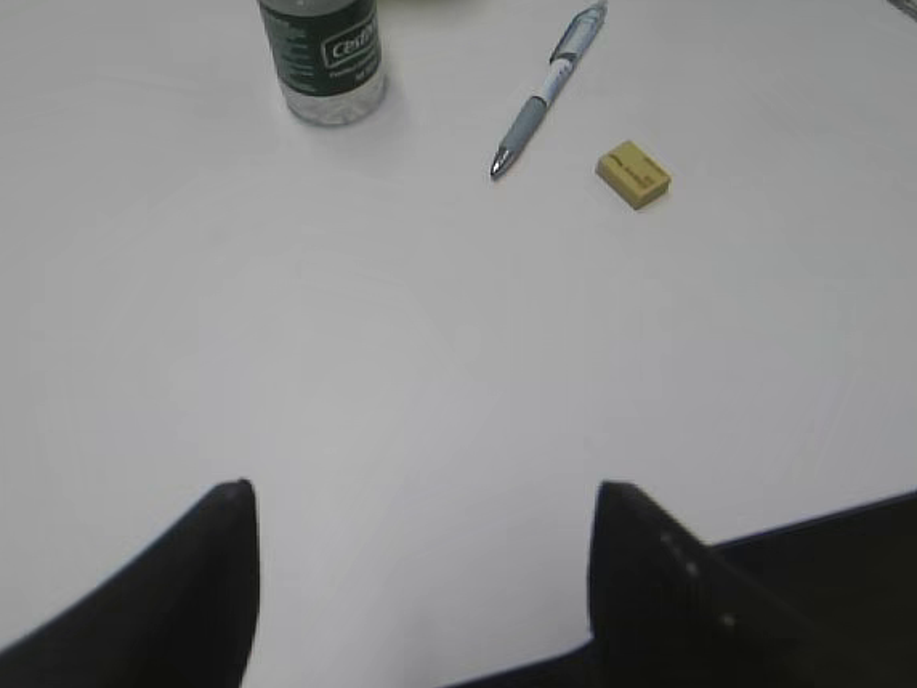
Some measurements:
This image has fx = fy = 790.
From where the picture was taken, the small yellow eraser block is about 40.3 cm away.
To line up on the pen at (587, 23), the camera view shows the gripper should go up.
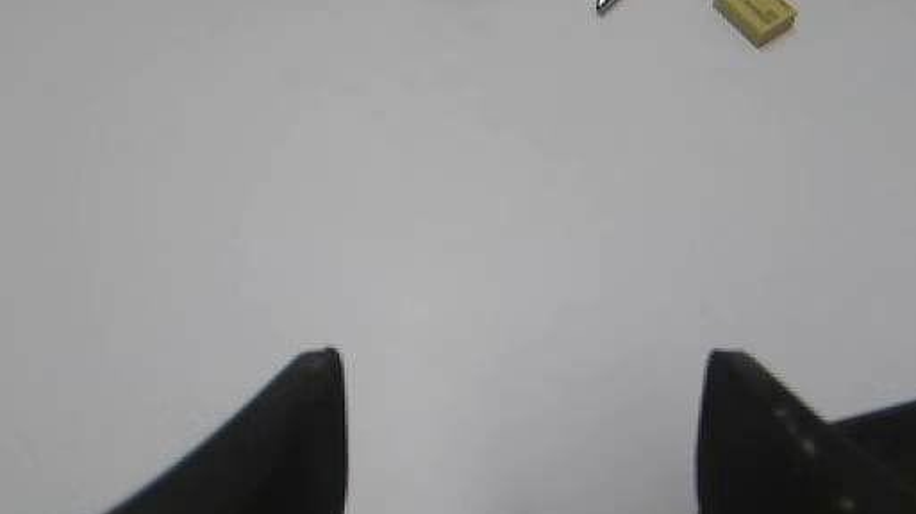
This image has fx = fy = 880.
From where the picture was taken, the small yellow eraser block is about 40.4 cm away.
